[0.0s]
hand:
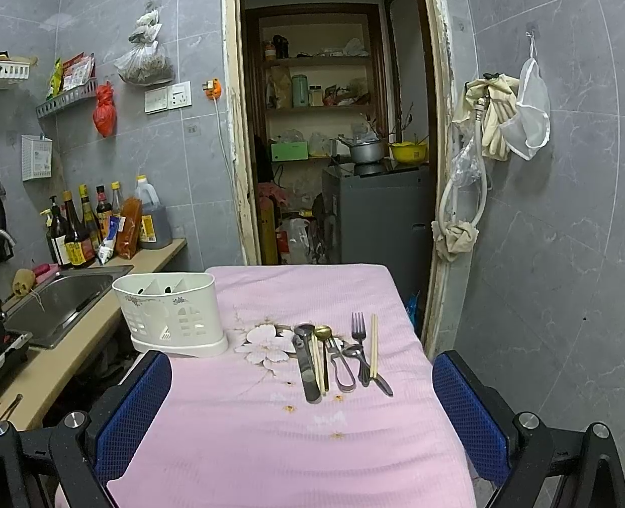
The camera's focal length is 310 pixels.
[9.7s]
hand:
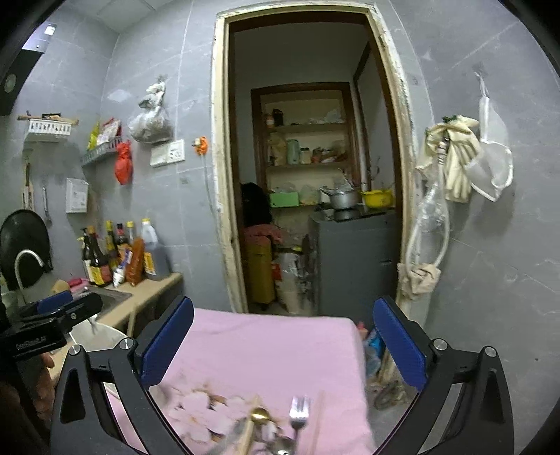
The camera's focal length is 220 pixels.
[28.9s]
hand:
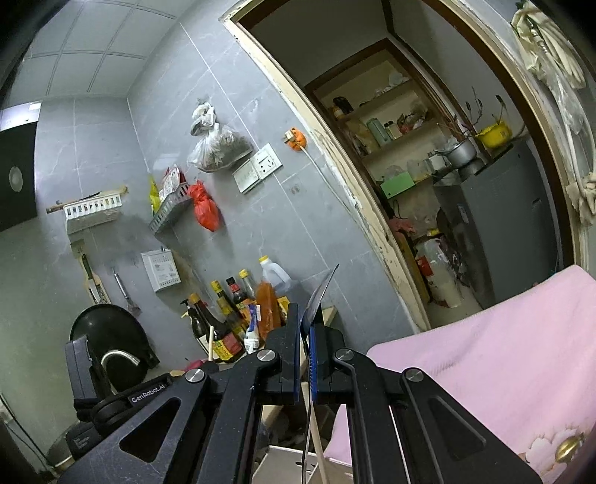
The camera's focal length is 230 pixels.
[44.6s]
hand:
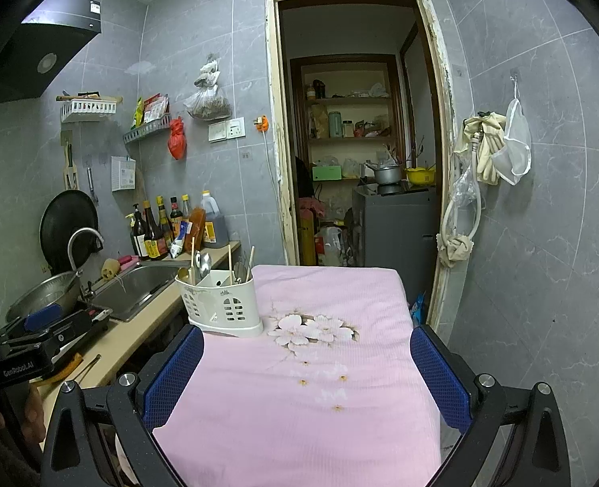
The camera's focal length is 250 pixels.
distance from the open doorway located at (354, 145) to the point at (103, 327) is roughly 223.8 cm
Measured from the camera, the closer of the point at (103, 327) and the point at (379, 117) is the point at (103, 327).
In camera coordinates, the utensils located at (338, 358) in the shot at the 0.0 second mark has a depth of 45.4 cm.
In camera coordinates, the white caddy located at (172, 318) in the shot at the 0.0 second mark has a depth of 43.5 cm.
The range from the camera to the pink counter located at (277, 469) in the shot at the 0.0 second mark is 27.5 cm.
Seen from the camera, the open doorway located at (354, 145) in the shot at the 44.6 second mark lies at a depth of 211.4 cm.
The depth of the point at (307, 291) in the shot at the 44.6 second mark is 64.0 cm.
